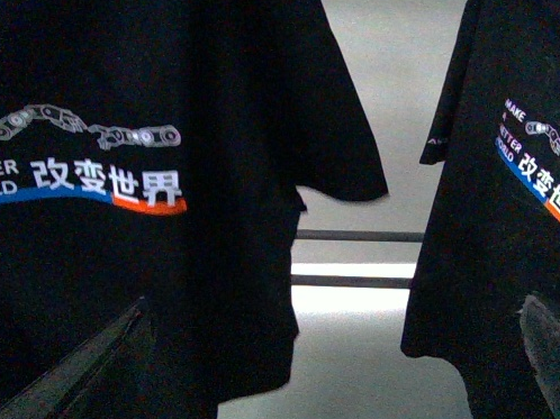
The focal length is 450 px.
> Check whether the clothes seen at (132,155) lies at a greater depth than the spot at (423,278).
no
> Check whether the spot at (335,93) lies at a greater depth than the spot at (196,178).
no
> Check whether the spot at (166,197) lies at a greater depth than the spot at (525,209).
no
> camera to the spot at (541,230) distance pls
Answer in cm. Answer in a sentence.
It's 57.4 cm away.
